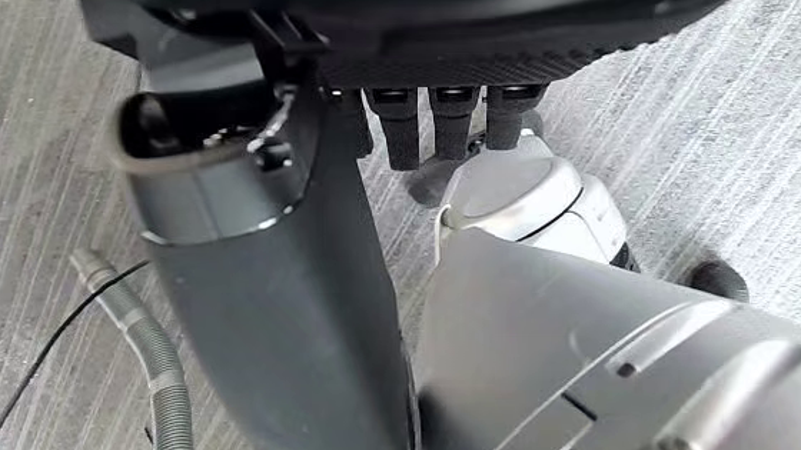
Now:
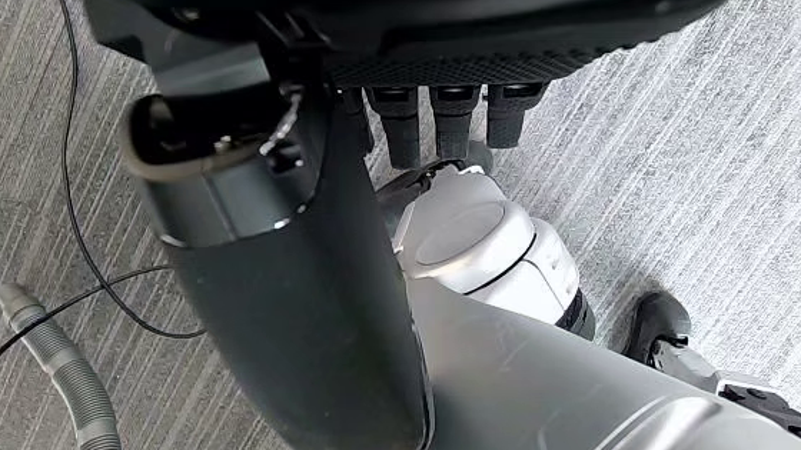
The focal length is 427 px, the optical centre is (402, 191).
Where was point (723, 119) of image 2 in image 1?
[791, 81]
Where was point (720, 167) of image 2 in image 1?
[786, 132]
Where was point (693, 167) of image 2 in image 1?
[757, 133]
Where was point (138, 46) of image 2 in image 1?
on the gripper
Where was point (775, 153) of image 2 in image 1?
out of view
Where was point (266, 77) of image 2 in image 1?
on the gripper
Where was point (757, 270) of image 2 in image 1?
out of view
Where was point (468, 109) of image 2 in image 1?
on the gripper
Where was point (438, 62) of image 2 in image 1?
on the gripper
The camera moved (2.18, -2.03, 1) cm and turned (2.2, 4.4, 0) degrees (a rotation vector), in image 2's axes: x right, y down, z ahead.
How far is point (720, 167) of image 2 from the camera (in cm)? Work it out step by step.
Match in image 1: (786, 132)
Lens distortion: small
Corrected for the turn = (786, 132) rotated by (-2.2, -4.4, 0) degrees = (729, 152)
Shift in y = 152 - 167 = -15 px
Pixels from centre = 152 - 191 = -39 px
Depth = (focal length * move down - pixels from centre * move ahead) / shift = (427 * (-2.03) - (-39) * 1) / (-15) = (-866.81 - (-39)) / (-15) = -827.81 / (-15) = 55.2 cm
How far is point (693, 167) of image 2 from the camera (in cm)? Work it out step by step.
Match in image 1: (757, 133)
Lens distortion: small
Corrected for the turn = (757, 133) rotated by (-2.2, -4.4, 0) degrees = (703, 152)
Shift in y = 152 - 167 = -15 px
Pixels from centre = 152 - 191 = -39 px
Depth = (focal length * move down - pixels from centre * move ahead) / shift = (427 * (-2.03) - (-39) * 1) / (-15) = (-866.81 - (-39)) / (-15) = -827.81 / (-15) = 55.2 cm
